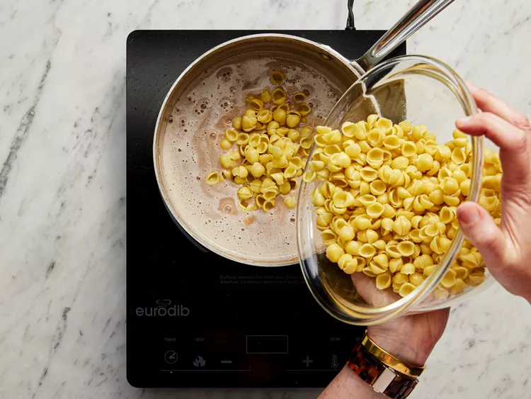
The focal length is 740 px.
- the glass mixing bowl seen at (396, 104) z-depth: 25.9 in
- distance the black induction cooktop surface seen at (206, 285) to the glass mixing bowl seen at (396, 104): 10.5 in
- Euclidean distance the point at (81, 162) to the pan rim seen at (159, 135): 5.5 in
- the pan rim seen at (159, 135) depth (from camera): 27.8 in
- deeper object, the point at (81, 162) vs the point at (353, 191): the point at (81, 162)
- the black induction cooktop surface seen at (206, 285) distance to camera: 29.8 in
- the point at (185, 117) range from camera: 28.7 in
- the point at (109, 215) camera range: 31.6 in
